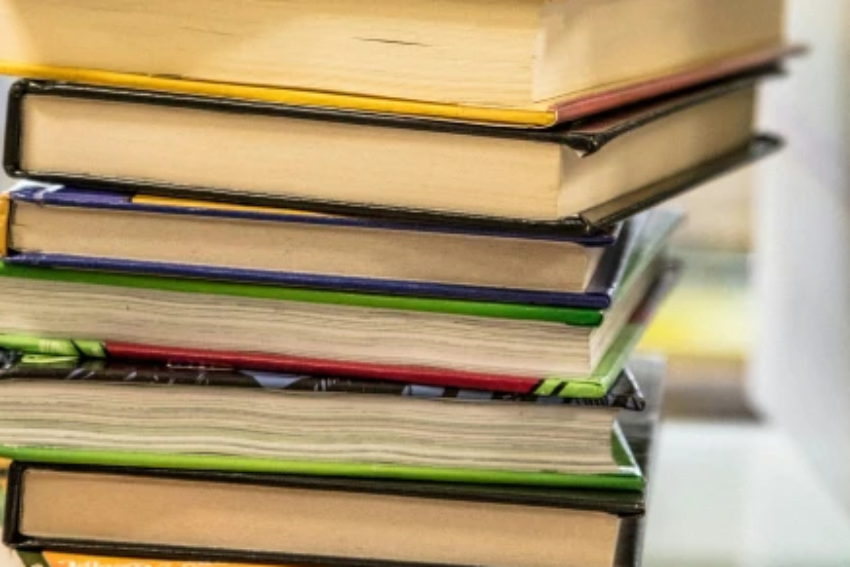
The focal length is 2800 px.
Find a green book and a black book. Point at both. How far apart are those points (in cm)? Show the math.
Green book: at (289, 324), depth ≈ 59.2 cm
Black book: at (344, 519), depth ≈ 59.0 cm
Offset in the image plane ≈ 4.2 cm
Depth offset = 59.2 - 59.0 = 0.2 cm
Total distance = sqrt(offset in the image plane^2 + depth offset^2) = sqrt(4.2^2 + 0.2^2) = 4.2 cm
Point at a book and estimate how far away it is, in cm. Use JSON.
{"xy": [367, 24], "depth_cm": 58.3}
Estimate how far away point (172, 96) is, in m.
0.590
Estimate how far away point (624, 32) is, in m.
0.615
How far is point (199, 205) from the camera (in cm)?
59.1
